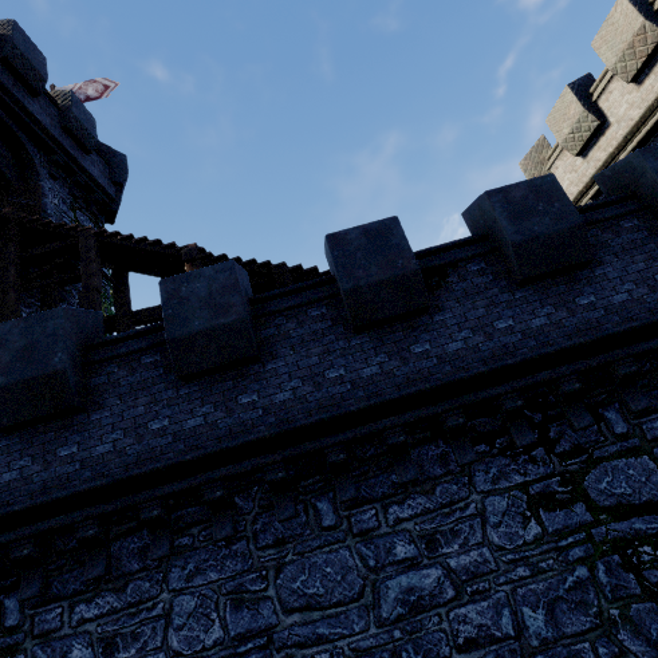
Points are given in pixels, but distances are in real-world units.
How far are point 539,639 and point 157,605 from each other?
560 cm

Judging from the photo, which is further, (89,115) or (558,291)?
(89,115)

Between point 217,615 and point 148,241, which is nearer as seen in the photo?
point 217,615

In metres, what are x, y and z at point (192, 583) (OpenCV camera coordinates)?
(-2.08, 3.91, 6.51)

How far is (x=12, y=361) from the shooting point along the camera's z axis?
722cm

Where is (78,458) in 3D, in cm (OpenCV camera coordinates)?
(-400, 210, 698)

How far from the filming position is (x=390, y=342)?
23.9 feet

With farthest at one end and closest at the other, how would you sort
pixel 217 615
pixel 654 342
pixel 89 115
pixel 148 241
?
pixel 89 115 → pixel 148 241 → pixel 654 342 → pixel 217 615

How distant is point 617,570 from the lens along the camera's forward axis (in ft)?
19.7

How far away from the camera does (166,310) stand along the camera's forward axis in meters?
7.35

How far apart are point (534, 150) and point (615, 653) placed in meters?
16.1

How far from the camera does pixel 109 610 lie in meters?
6.48

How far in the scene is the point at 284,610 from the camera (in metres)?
6.23

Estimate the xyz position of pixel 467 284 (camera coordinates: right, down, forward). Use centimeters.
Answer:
(248, -78, 759)

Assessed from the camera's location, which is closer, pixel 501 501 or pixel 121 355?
pixel 501 501

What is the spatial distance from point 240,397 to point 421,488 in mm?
3299

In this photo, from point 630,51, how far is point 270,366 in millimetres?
13118

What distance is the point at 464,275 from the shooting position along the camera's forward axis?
767cm

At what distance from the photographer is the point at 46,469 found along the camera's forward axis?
696cm

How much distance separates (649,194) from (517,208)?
2627 mm

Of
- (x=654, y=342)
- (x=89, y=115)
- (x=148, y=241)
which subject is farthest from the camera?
(x=89, y=115)

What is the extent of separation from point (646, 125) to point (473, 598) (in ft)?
44.3

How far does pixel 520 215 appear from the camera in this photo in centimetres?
746
